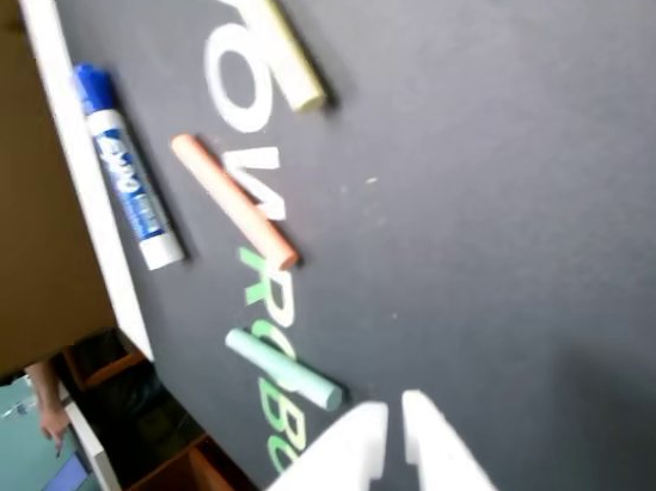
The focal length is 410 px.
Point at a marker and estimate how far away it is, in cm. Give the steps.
Location: (124, 166)
Opposite edges: (82, 64), (166, 265)
Apparent span = √((166 - 82)² + (265 - 64)²) = 218 px
True span ≈ 11.9 cm
Distance from the camera = focal length × true span / apparent span = 410 × 11.9 / 218 = 22.4 cm
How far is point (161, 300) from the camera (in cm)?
30.6
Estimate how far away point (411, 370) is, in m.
0.145
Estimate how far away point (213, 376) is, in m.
0.284
